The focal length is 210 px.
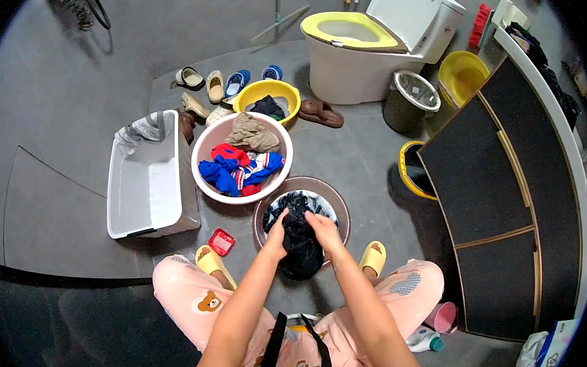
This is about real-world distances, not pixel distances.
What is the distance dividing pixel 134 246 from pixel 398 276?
85.7cm

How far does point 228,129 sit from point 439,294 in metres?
0.880

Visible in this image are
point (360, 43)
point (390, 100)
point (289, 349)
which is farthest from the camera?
point (390, 100)

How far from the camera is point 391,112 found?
95.1 centimetres

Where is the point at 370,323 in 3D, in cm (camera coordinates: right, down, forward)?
(14.7, 25.6, 30.6)

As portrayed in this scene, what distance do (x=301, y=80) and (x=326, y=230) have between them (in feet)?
3.096

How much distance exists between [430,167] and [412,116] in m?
0.346

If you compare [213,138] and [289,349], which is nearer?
[289,349]

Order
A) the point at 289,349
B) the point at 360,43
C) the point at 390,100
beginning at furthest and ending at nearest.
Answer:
the point at 390,100 > the point at 360,43 > the point at 289,349

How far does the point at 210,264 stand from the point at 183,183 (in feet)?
1.166

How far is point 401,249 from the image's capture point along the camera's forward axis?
784 mm

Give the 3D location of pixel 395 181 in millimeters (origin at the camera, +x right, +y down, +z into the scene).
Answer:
(476, -12, 898)

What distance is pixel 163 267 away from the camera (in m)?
0.316

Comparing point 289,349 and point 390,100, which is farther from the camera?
point 390,100

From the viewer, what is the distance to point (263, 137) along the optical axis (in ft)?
2.616

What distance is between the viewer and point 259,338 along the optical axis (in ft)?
1.265

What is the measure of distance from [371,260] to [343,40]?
86.0cm

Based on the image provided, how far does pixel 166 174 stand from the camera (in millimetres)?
907

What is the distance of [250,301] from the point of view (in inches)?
14.20

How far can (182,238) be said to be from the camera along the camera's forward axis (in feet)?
2.401

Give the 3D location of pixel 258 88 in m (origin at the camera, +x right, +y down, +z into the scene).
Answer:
(-0.165, -0.459, 0.932)

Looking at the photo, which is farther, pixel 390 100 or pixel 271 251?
pixel 390 100

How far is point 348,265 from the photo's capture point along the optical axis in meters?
0.395
